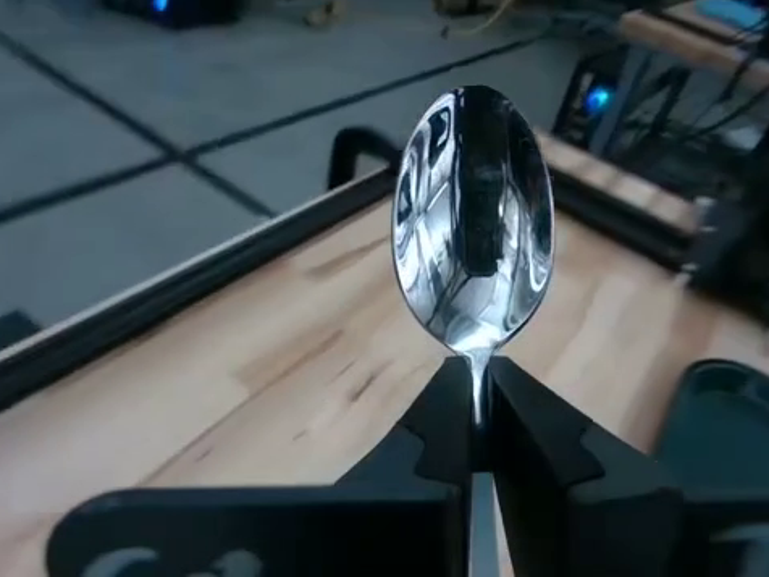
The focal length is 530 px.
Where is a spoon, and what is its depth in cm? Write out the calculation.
Location: (472, 222)
Opposite edges: (393, 256), (551, 256)
Size in pixels = 551 - 393 = 158 px
Real size ~ 3.3 cm
Distance from the camera = focal length * real size / size in pixels = 530 * 3.3 / 158 = 11.1 cm
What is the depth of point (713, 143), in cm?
287.4
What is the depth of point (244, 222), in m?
1.867
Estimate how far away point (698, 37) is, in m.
1.664
